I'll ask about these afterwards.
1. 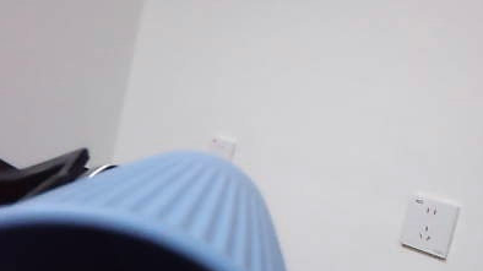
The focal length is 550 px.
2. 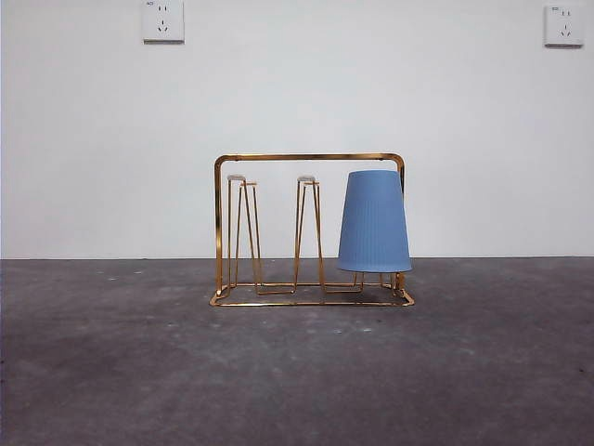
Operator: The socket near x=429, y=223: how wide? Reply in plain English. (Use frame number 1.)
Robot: About 8.4 cm, judging by the image.
